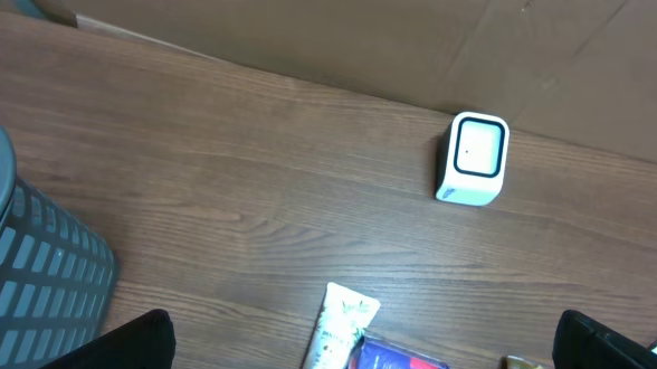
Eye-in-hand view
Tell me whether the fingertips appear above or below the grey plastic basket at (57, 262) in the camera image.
In the camera image, the fingertips are below the grey plastic basket at (57, 262).
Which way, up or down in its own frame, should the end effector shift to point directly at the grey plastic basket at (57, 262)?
The gripper should go down.
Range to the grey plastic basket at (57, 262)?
That's 33.0 cm.
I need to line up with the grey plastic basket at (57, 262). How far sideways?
27.7 cm to the left.
